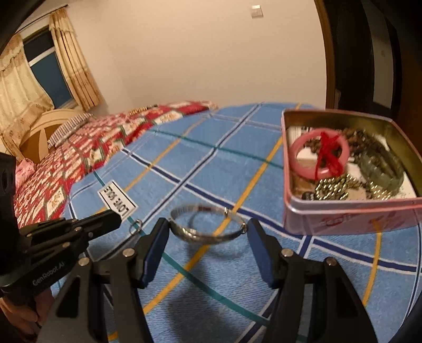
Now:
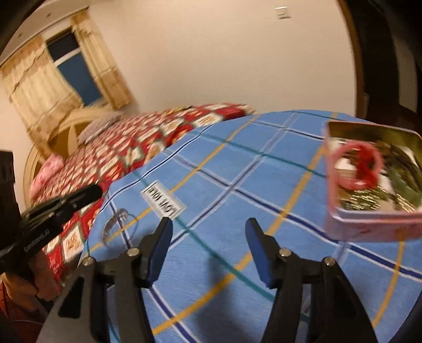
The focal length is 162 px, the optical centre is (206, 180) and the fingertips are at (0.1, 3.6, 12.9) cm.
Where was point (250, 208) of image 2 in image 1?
[200, 203]
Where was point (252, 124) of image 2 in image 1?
[209, 119]
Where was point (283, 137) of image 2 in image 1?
[239, 130]
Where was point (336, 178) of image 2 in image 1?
[296, 168]
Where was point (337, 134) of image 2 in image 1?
[299, 123]
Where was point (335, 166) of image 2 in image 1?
[296, 156]
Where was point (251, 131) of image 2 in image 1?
[208, 125]
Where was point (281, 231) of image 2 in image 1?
[233, 227]
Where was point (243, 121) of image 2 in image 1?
[201, 116]
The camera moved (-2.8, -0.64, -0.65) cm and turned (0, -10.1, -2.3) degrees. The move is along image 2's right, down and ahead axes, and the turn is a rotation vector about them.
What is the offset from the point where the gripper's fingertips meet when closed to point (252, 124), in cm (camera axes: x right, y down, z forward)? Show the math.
In image 1: (209, 119)
Lens distortion: too large to triangulate
Estimated depth ≈ 30.1 cm
Right of the camera ≈ 9.2 cm
Down from the camera ≈ -11.1 cm
Offset = (right, down, depth) - fingertips = (9.2, -11.1, 30.1) - (0.1, 3.6, 12.9) = (9.1, -14.7, 17.2) cm
If I closed now, would that point be between the fingertips? no
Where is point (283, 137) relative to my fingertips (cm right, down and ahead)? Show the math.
In image 1: (239, 130)
Lens distortion: too large to triangulate
Estimated depth ≈ 24.5 cm
Right of the camera ≈ 13.1 cm
Down from the camera ≈ -7.1 cm
Offset = (right, down, depth) - fingertips = (13.1, -7.1, 24.5) - (0.1, 3.6, 12.9) = (13.0, -10.7, 11.6) cm
If I closed now, would that point be between the fingertips? no
